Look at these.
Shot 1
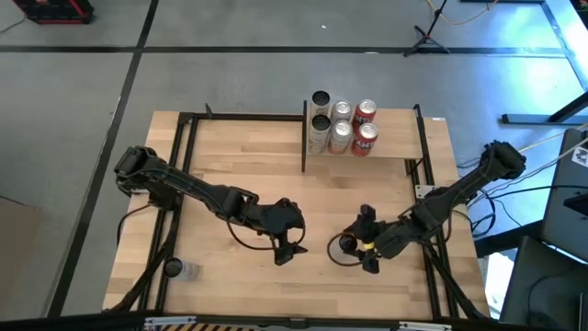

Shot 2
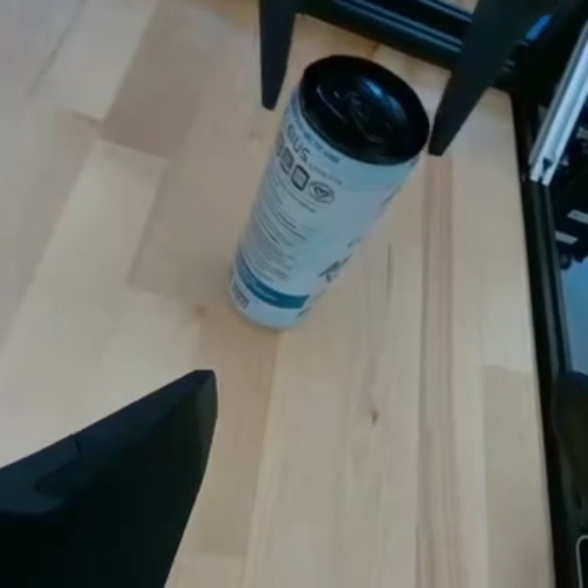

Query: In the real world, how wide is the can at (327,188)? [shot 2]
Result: 5.2 centimetres
